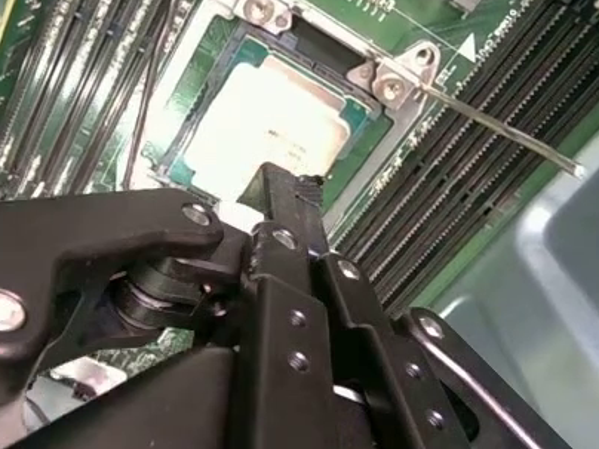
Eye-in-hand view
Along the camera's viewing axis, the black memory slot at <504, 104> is 17.9 centimeters out.
